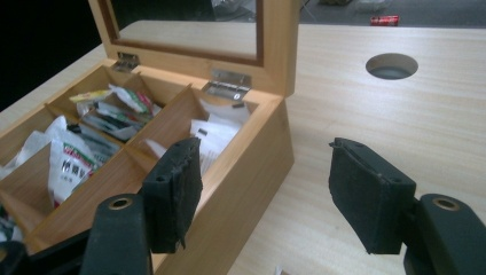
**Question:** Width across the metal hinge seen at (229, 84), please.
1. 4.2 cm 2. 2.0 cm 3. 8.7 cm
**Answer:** 2.

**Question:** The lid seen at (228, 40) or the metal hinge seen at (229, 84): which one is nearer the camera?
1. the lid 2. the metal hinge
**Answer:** 2.

